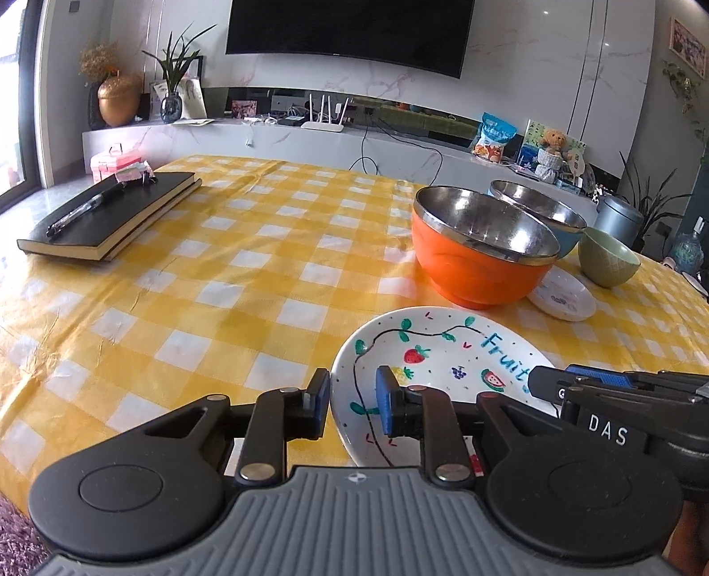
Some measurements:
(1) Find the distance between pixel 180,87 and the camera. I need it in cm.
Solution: 134.8 cm or so.
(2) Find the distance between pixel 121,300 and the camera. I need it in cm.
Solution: 19.3 cm or so.
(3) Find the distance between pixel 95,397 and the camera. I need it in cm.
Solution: 13.0 cm or so.
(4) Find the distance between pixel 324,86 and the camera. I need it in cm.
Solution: 141.9 cm or so.
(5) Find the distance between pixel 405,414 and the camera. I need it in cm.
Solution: 9.5 cm or so.
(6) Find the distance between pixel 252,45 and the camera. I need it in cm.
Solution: 123.6 cm or so.
